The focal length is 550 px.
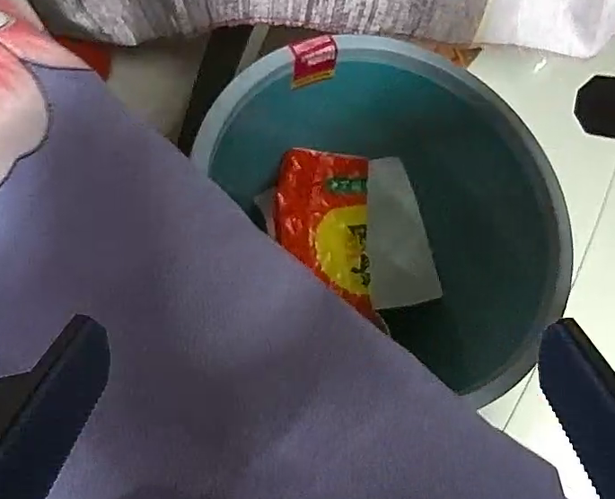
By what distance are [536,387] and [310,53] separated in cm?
65.7

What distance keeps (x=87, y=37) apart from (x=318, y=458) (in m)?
0.478

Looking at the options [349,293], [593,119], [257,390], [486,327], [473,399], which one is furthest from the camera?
[349,293]

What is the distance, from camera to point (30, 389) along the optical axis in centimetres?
8.4

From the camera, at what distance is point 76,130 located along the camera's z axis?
0.598 ft

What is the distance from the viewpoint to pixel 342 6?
31.8 centimetres

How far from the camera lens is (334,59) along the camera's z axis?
0.325 meters

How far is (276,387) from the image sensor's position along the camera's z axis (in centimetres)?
18.0

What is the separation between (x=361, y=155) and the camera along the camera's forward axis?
42.8cm

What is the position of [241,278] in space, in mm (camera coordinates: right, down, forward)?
(-23, 10, 191)

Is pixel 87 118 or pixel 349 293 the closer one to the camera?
pixel 87 118

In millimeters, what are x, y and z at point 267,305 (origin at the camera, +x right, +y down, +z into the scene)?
(-14, 20, 190)

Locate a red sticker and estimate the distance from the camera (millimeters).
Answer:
(314, 61), 318 millimeters

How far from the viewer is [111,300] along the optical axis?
17.3 centimetres

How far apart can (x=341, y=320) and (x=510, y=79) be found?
2.901 feet

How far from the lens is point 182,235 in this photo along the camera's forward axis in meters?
0.187

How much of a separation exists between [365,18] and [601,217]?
74.3 centimetres

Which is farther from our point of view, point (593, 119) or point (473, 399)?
point (473, 399)

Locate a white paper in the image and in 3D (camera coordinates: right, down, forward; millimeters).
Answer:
(404, 233), at (78, -12, 441)
